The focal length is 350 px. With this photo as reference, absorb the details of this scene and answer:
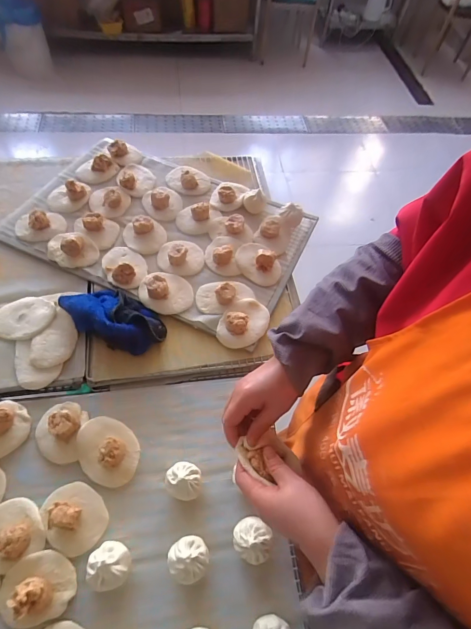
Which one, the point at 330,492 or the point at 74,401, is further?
the point at 74,401

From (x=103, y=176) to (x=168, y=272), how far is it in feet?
1.126

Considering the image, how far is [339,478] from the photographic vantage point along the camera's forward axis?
0.337 meters

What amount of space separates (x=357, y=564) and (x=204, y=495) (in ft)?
0.917

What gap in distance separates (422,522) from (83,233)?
2.442 feet

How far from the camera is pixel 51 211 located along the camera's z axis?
78.5 centimetres

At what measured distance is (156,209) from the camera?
81.1 cm

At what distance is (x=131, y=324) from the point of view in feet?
1.966

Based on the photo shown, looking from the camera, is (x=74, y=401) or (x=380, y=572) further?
(x=74, y=401)

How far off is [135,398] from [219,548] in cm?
26.1

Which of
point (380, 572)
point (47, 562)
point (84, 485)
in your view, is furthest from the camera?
point (84, 485)

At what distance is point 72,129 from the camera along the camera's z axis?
87.91 inches

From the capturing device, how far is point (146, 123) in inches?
92.64

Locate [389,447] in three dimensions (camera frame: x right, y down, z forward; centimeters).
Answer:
(12.0, 10.3, 27.1)

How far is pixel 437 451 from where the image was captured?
0.232m

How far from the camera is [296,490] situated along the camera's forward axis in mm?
374

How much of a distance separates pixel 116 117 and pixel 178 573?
2562 mm

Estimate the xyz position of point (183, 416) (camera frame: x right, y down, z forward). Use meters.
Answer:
(-0.087, 0.171, 0.588)

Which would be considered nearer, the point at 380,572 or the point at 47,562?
the point at 380,572

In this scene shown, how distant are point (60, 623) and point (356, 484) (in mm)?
431

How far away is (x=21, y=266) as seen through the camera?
704 mm

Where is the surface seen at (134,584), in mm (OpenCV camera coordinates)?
(-137, 365, 476)

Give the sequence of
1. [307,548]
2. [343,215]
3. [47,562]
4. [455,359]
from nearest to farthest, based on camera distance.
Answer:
[455,359], [307,548], [47,562], [343,215]
